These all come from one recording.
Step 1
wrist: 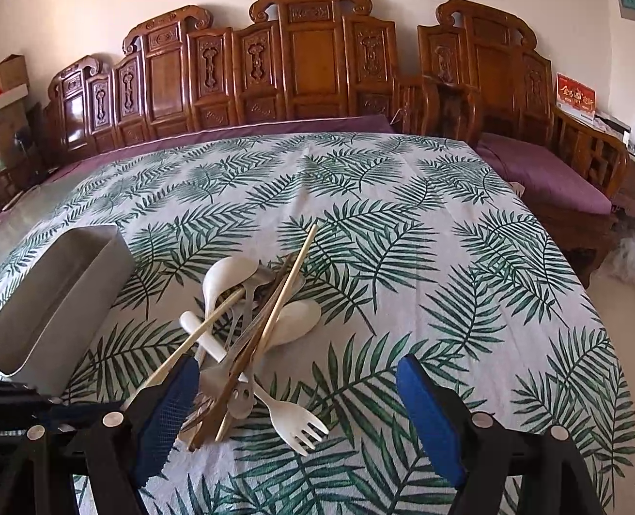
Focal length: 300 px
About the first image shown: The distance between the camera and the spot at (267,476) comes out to 141 mm.
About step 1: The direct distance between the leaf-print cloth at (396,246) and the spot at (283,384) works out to 185 mm.
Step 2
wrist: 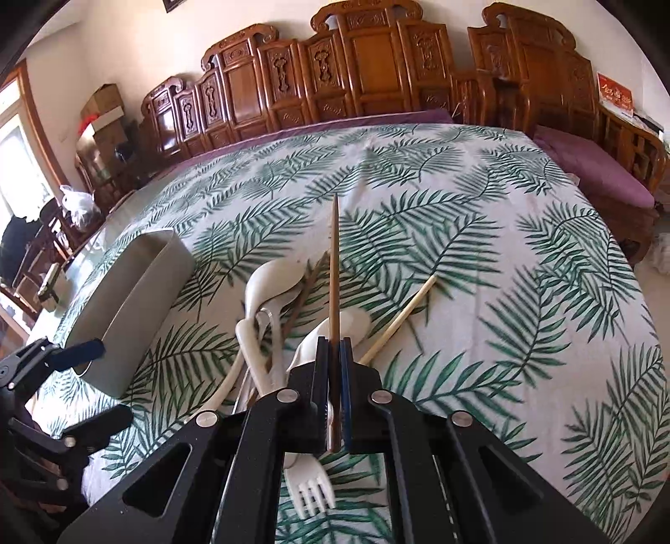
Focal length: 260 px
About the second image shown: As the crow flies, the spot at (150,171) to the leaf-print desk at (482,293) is 2181 mm.
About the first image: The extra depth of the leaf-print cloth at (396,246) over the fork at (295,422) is 144 mm.
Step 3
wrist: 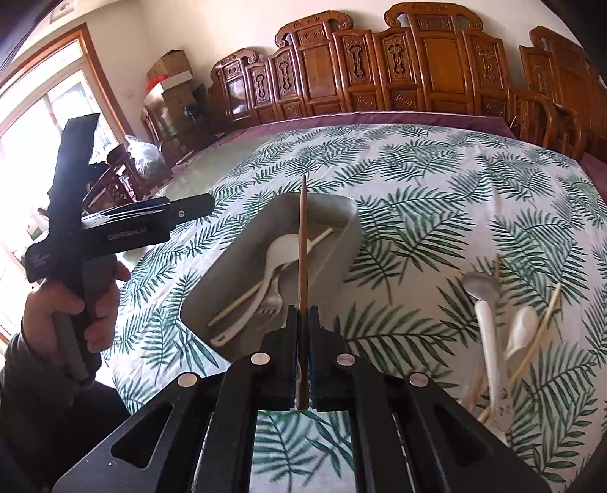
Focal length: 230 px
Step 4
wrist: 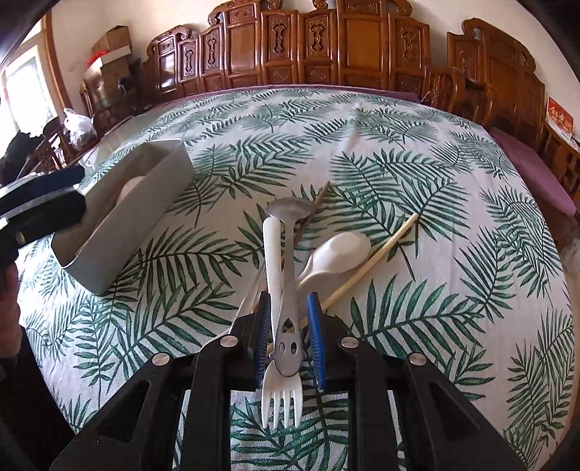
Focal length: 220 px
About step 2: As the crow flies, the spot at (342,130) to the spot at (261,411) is 586 mm.
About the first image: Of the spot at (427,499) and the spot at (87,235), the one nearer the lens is the spot at (427,499).
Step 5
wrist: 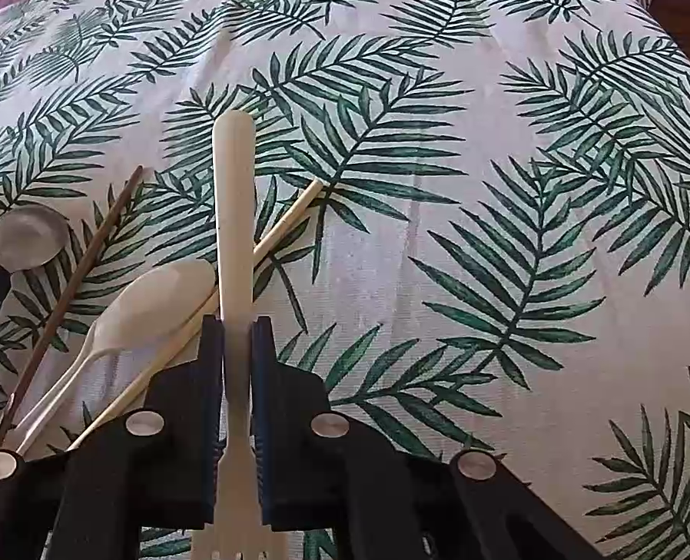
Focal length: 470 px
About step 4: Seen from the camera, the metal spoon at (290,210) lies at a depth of 196 mm.
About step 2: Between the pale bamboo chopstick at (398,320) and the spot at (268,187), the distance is 312 mm.
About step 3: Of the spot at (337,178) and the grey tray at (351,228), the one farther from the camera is the spot at (337,178).
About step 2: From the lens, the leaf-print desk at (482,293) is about 178 mm away.
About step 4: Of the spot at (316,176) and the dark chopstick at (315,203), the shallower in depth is the dark chopstick at (315,203).
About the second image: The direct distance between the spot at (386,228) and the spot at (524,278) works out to 141 mm.
